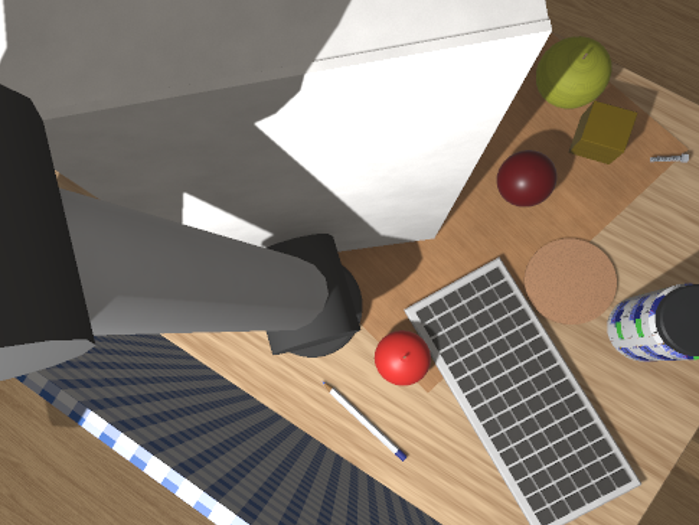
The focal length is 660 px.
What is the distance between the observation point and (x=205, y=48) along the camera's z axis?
34.6cm

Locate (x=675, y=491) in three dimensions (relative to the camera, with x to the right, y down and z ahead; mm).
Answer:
(777, 554, 1693)

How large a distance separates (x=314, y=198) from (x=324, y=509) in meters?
0.555

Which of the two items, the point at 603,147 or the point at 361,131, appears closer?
the point at 361,131

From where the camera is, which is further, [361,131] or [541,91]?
[541,91]

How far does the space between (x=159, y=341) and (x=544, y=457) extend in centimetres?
98.5

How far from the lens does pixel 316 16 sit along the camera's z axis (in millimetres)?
347

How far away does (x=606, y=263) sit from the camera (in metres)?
0.838

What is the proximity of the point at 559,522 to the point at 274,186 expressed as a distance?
530mm

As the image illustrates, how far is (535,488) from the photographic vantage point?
2.572 ft

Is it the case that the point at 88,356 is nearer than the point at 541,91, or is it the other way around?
the point at 541,91

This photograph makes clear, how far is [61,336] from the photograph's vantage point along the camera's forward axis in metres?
0.231

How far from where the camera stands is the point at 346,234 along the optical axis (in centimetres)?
74.9

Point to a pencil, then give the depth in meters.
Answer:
(366,421), 0.808 meters

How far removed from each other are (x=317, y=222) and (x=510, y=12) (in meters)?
0.356

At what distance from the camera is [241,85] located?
13.47 inches

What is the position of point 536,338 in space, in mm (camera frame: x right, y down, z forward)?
(218, 90, 814)

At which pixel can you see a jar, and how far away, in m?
(673, 323), 0.692 m

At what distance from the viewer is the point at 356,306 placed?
802 mm
